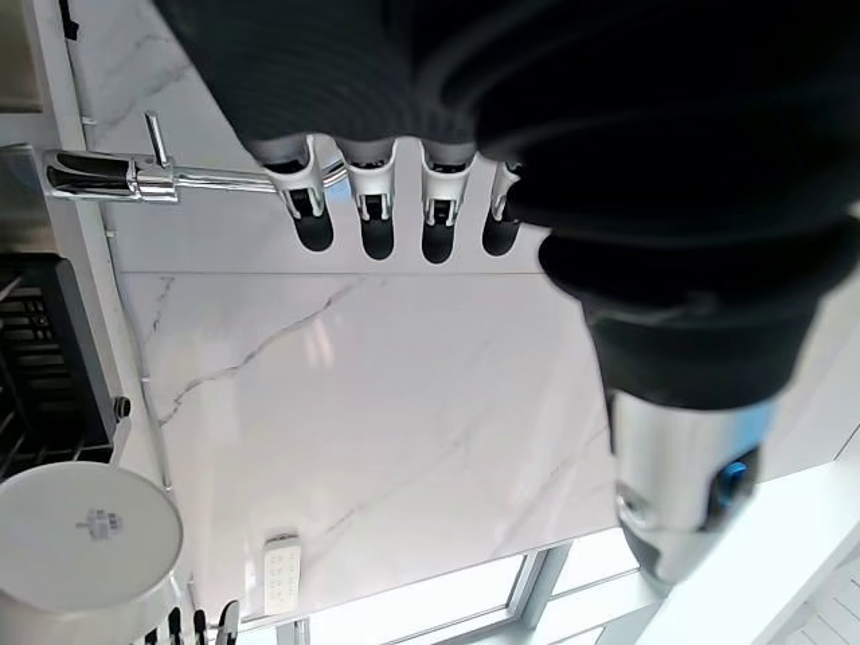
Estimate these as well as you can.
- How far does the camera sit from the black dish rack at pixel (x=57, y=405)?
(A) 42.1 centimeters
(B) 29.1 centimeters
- A
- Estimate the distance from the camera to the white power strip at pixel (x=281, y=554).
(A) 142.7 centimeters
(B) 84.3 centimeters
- B
